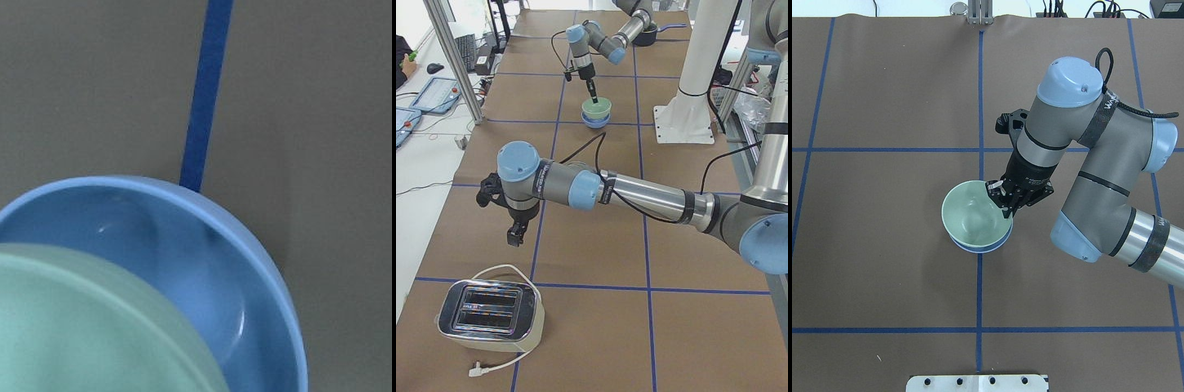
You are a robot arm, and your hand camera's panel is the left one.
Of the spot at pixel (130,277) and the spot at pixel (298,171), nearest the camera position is the spot at pixel (130,277).
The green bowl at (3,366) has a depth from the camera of 7.4 inches.
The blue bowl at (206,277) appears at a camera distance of 8.6 inches.
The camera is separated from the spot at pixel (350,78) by 7.6 inches.
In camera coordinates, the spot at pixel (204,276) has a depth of 8.6 inches.
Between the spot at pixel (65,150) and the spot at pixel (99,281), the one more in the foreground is the spot at pixel (99,281).
